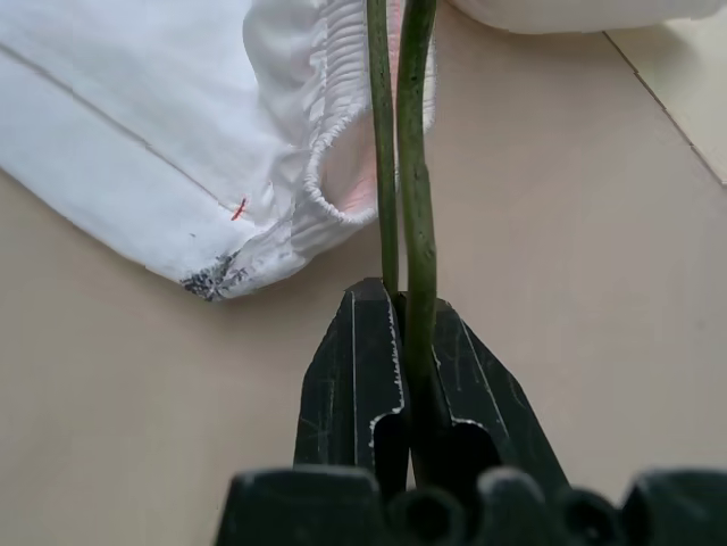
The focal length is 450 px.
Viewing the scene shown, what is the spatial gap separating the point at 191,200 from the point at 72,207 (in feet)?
0.129

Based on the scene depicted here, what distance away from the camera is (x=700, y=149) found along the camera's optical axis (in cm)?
24.6

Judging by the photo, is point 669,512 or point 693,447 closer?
point 669,512

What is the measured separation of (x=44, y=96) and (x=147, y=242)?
2.98 inches

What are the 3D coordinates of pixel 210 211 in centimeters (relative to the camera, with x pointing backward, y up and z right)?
(-16.2, 2.2, -5.3)

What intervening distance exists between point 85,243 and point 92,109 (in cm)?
5.7

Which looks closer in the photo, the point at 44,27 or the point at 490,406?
the point at 490,406

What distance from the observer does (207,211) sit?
162 millimetres

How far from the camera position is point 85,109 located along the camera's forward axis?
170mm

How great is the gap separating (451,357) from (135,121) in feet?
0.532

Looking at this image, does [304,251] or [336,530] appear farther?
[304,251]

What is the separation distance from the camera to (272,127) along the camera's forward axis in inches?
7.00

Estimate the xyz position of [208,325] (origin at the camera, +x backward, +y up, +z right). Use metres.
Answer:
(-0.147, -0.018, -0.049)

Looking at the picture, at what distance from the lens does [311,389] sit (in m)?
0.064

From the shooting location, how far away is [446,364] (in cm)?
6.6

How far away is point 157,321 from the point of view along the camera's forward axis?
0.144 meters

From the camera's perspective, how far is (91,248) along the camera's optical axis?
15.1 cm
